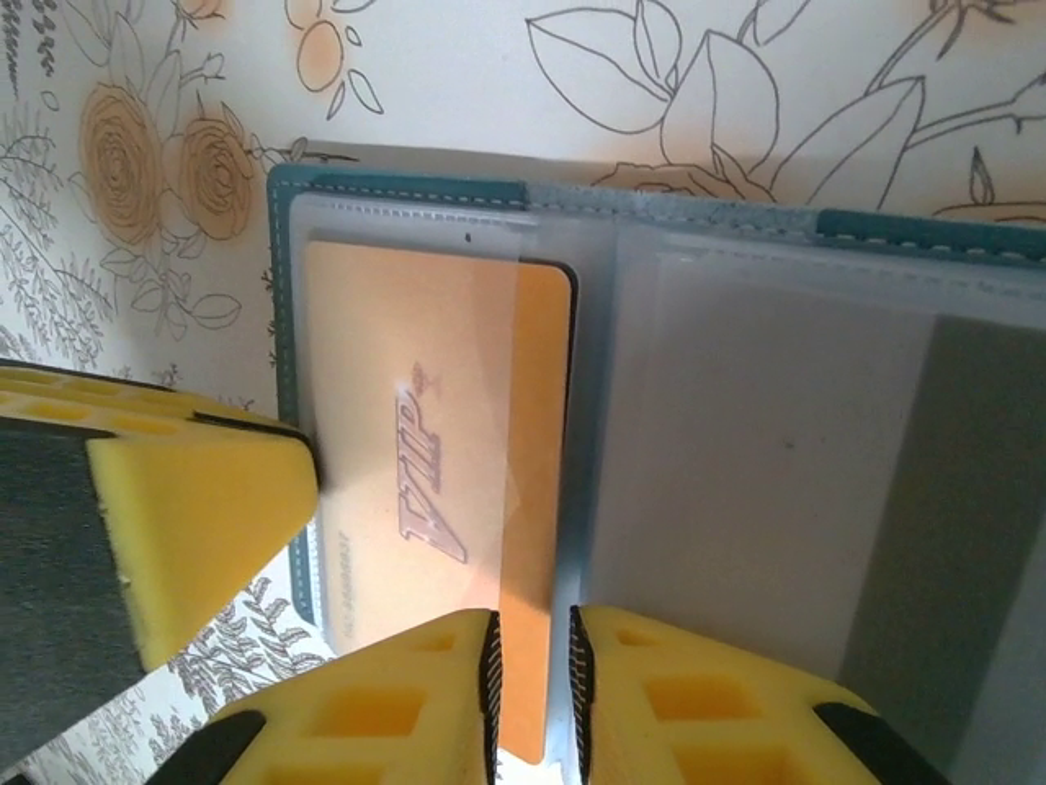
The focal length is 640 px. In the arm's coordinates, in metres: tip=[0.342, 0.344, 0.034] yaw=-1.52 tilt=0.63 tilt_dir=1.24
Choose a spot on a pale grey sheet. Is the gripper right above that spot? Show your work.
Pale grey sheet: pixel (979, 538)
Spot straight below the gripper: (554, 618)
Error right in the image ~ 0.050 m
Error up in the image ~ 0.025 m
Image right, in the arm's axes = (cos(yaw), sin(yaw)) = (cos(-1.52), sin(-1.52)) = (0.051, -0.999)
Image up, in the arm's axes = (-sin(yaw), cos(yaw)) = (0.999, 0.051)
Move = error right * image right + error up * image up = 0.050 * (0.051, -0.999) + 0.025 * (0.999, 0.051) = (0.028, -0.049) m
Target = tip + move = (0.342, 0.344) + (0.028, -0.049) = (0.370, 0.295) m
Distance to move = sqrt(0.028**2 + (-0.049)**2) = 0.056 m
Lined up (within 0.02 m)? 0.056 >= 0.02, so no
